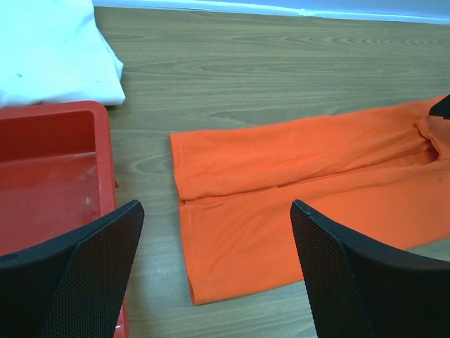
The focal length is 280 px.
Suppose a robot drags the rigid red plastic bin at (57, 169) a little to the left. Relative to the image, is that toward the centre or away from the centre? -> away from the centre
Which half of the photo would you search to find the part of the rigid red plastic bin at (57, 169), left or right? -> left
